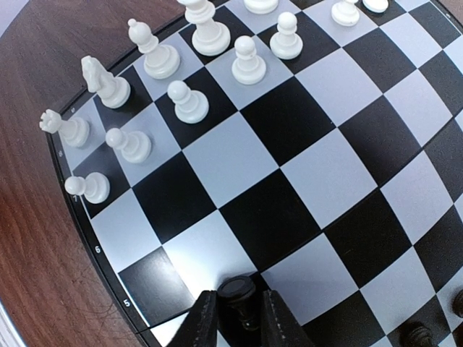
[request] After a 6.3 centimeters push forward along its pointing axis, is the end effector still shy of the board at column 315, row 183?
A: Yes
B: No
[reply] B
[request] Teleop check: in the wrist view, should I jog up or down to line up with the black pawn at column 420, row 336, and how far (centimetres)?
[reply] down 1.2 centimeters
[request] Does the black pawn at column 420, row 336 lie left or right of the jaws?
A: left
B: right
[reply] B
